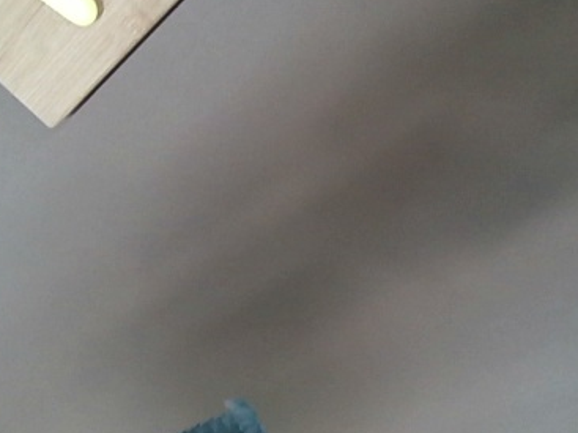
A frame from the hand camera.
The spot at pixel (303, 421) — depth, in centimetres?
57.3 centimetres
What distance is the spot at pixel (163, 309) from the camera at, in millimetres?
522 millimetres
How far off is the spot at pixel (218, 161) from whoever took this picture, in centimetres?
43.6 centimetres
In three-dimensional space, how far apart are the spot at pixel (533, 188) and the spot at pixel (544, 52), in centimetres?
9.1 centimetres
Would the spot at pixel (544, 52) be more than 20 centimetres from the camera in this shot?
yes
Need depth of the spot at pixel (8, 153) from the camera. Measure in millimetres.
460 millimetres
